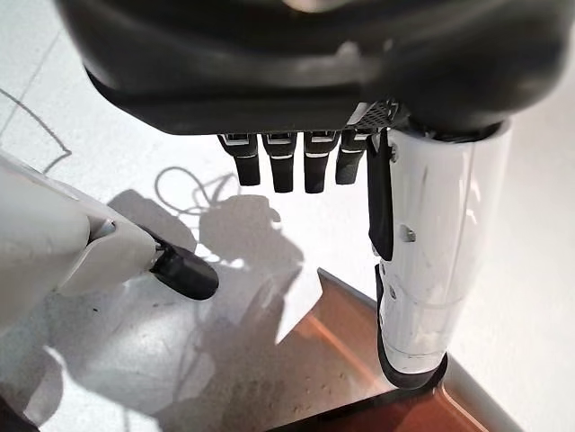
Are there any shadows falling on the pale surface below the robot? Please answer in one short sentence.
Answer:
Yes, dark shadows fall across the pale surface.
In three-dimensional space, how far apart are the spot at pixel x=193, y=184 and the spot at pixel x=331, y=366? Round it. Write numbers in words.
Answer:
forty-one centimetres
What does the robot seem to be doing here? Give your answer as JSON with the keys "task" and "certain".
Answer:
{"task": "holding or reaching for a reddish-brown object with dark edges", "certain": false}
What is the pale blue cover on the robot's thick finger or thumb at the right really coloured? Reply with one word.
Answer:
White
